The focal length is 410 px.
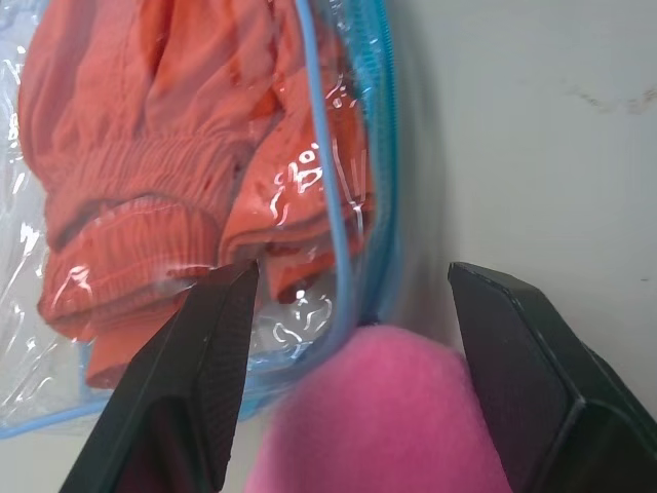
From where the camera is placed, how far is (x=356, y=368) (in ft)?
0.30

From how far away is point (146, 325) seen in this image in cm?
11.9

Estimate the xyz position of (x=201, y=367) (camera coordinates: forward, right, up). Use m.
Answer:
(0.062, -0.020, -0.018)

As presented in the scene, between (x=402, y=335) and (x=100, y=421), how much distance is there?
65 millimetres

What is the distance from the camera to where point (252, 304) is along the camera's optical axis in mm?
90

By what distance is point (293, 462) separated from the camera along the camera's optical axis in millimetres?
86

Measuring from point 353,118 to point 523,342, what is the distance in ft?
0.25

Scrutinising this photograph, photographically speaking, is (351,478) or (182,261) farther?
(182,261)

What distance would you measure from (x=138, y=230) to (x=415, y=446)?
0.303 ft

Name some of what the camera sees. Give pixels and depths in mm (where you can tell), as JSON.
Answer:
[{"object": "clear plastic pouch", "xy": [339, 204]}, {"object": "pink pom-pom", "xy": [380, 411], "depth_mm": 85}]

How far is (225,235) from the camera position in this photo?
0.375 ft

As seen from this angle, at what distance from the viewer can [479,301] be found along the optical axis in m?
0.09

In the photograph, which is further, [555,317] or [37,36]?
[37,36]

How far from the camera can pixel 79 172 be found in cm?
13.3

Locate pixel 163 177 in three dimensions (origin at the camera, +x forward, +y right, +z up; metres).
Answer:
(0.120, -0.049, 0.021)

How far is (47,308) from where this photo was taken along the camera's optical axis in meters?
0.12
